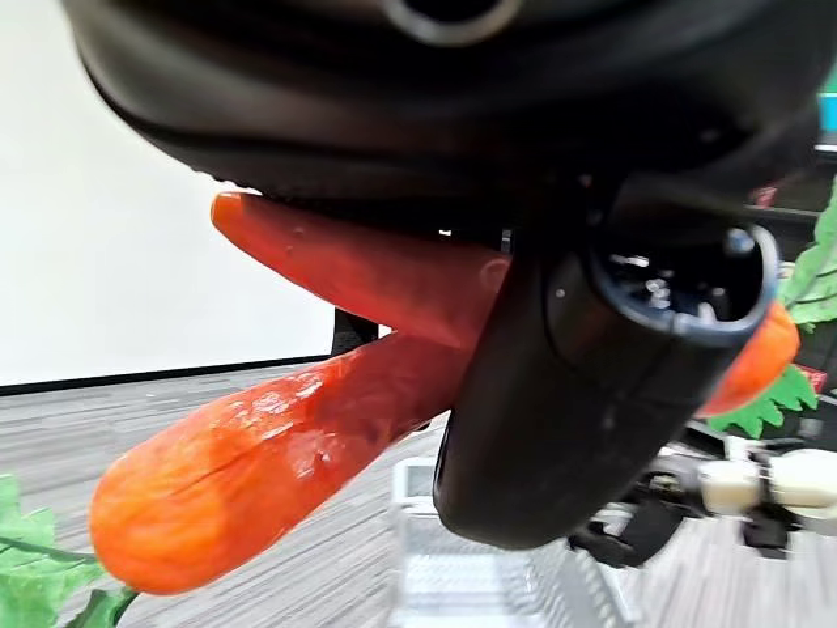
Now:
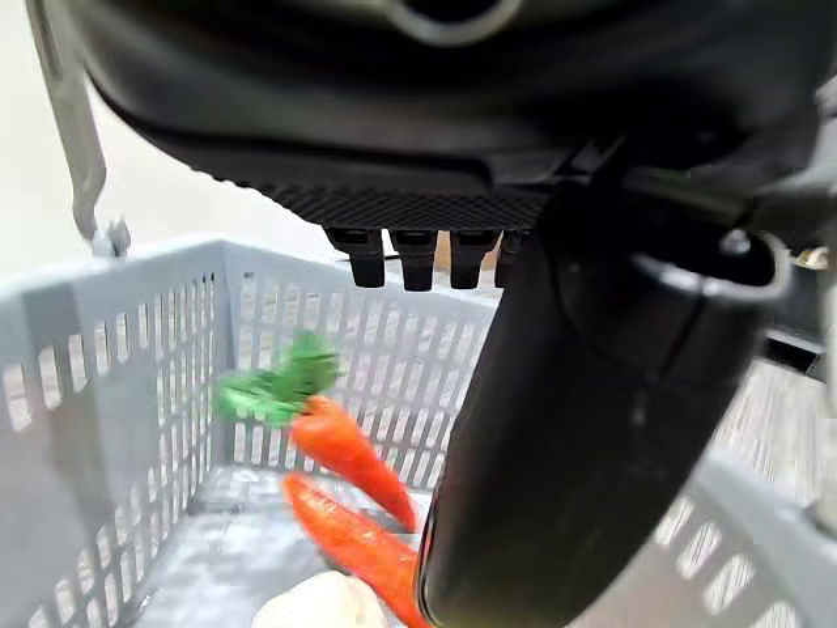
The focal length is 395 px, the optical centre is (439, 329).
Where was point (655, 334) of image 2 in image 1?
on the gripper
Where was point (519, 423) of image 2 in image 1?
on the gripper
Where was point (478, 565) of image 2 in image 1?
on the gripper
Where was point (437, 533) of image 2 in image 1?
on the gripper
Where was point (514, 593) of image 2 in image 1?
on the gripper
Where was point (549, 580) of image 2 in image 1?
on the gripper
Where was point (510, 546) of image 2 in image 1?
on the gripper
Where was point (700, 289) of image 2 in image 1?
on the gripper
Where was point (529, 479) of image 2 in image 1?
on the gripper
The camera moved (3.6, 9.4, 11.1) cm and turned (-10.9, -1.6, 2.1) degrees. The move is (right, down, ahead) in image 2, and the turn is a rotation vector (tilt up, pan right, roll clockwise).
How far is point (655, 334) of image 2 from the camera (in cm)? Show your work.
In image 1: it moves with the camera, so can't triangulate
Depth: about 5.0 cm
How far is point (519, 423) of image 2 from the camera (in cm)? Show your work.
In image 1: it moves with the camera, so can't triangulate
Depth: about 6.2 cm
